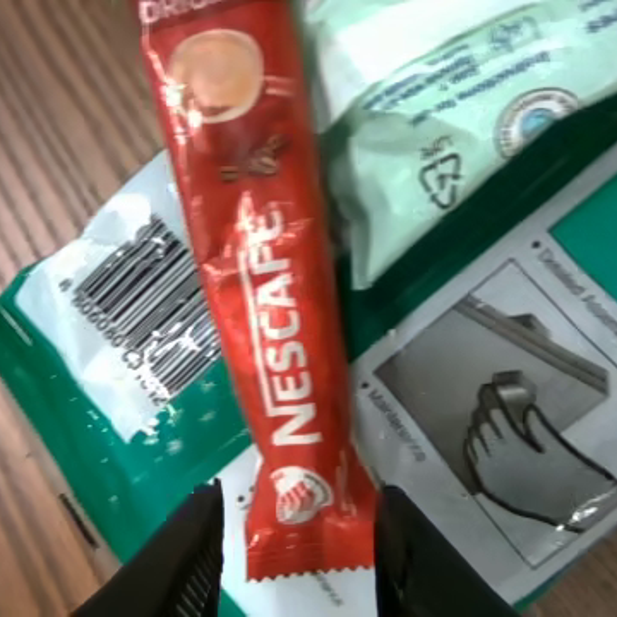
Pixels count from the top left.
In the left-right direction, the packet seen at column 221, row 57 is displaced from the claw by fourteen millimetres to the left.
Along where the gripper points, the separation between its tips and the packet seen at column 221, row 57 is thirty-six millimetres.
In the wrist camera image, pointing straight at the packet seen at column 221, row 57 requires the gripper to move up.
